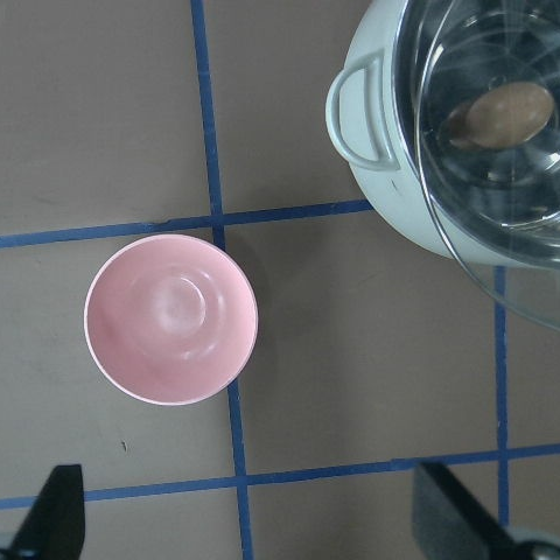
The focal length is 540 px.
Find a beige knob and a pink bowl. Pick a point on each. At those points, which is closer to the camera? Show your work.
Beige knob: at (511, 113), depth ≈ 37.7 cm
Pink bowl: at (169, 303), depth ≈ 45.9 cm
Comparison: 37.7 < 45.9
Closer: beige knob
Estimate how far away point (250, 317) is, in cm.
42.1
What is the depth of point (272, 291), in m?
0.47
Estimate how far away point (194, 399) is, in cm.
42.0
